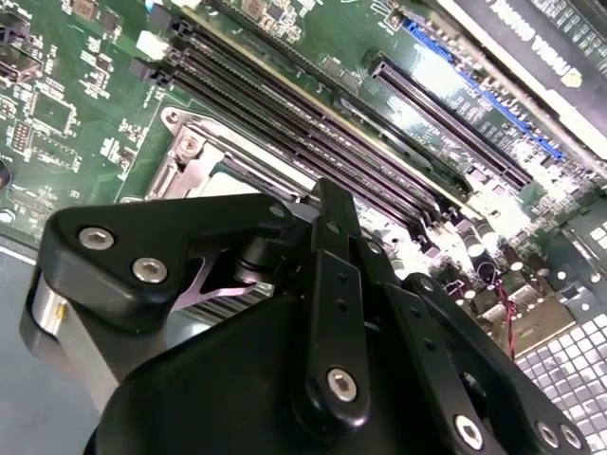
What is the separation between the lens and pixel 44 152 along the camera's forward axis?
17.8 centimetres

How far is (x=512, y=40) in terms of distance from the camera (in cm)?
8.0

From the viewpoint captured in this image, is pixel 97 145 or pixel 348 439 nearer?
pixel 348 439

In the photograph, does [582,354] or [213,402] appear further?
[582,354]

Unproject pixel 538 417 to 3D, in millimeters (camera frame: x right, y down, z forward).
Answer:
(53, 43, 83)

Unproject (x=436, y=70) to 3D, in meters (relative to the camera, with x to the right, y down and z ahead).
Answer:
(0.054, -0.062, 0.151)

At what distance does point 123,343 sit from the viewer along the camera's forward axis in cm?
7.1

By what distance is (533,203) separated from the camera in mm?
187

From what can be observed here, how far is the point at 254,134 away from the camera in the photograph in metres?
0.166

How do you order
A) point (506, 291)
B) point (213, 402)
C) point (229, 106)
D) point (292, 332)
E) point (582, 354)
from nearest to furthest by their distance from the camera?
point (213, 402) < point (292, 332) < point (229, 106) < point (582, 354) < point (506, 291)

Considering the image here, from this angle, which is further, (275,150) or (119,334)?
(275,150)

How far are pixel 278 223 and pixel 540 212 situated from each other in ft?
0.495

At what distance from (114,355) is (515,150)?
17.6cm

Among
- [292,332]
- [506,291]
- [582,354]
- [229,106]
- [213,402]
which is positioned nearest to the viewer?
[213,402]

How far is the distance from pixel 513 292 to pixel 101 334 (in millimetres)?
204

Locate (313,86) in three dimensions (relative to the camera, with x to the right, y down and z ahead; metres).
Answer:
(0.004, -0.050, 0.137)

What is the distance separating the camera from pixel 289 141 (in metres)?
0.167

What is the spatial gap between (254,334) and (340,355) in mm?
18

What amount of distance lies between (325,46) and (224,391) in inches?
5.17

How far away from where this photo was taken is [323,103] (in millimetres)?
129

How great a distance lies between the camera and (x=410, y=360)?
79 mm

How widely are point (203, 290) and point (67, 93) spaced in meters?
0.121

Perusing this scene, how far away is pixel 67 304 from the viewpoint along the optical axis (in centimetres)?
7.3
